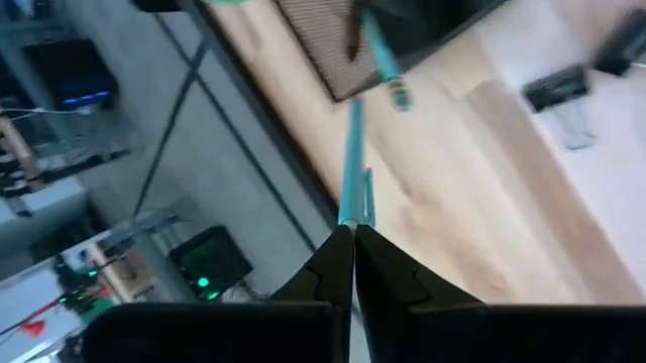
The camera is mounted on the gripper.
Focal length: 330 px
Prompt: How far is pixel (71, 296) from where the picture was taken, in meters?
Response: That's 2.337 meters.

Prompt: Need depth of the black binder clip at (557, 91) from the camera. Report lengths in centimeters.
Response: 21.3 centimeters.

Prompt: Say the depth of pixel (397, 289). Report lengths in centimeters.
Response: That's 6.4 centimeters.

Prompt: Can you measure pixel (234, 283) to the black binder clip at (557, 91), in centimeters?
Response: About 246.1 centimeters apart.

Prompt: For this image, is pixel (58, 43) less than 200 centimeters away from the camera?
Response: no

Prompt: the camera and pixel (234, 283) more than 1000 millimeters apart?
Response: yes

